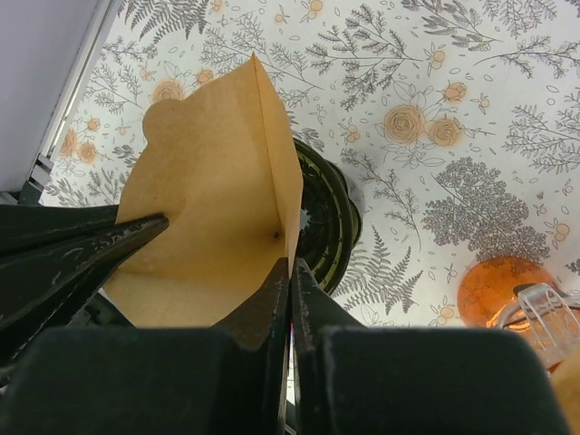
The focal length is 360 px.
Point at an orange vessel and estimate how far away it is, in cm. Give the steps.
Location: (498, 290)
Endpoints: (458, 308), (537, 263)
Size in the image = sqrt((537 - 458)^2 + (308 - 263)^2) = 91 px
Real size ≈ 8.6 cm
Distance from the camera = focal length * real size / size in the image = 360 * 8.6 / 91 = 34.0 cm
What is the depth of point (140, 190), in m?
0.145
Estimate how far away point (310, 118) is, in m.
0.386
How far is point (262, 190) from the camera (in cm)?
17.5
